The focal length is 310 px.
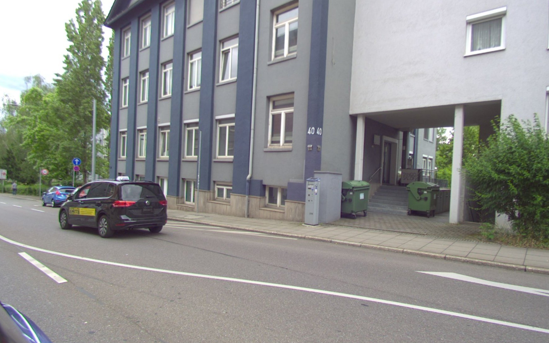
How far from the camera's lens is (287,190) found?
13256 millimetres

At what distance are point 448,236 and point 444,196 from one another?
722cm

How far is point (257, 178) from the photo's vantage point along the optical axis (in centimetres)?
1400

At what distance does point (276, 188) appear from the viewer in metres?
13.5

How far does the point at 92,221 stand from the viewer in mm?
9051

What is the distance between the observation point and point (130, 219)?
26.7ft

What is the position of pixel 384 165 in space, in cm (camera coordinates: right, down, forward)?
(612, -32, 1728)

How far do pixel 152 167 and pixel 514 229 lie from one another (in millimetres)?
18737

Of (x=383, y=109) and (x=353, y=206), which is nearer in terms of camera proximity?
(x=353, y=206)

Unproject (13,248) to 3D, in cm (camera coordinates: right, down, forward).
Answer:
(-589, 170, 709)

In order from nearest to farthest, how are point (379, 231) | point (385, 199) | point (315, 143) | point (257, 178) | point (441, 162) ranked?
point (379, 231) → point (315, 143) → point (257, 178) → point (385, 199) → point (441, 162)

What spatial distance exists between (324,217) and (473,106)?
23.7ft

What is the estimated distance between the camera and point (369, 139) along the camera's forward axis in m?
15.5

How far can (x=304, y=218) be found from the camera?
39.2 ft

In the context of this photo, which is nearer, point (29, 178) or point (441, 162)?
point (29, 178)

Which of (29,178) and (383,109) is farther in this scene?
(29,178)

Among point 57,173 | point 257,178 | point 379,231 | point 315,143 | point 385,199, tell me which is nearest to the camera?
point 379,231

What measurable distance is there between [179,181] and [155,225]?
10135 millimetres

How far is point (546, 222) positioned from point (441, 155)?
50.8 metres

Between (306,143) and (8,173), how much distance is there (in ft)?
216

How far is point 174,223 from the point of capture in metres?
8.83

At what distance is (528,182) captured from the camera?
744 cm

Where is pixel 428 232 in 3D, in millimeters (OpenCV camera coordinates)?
(4661, 1813, 9366)
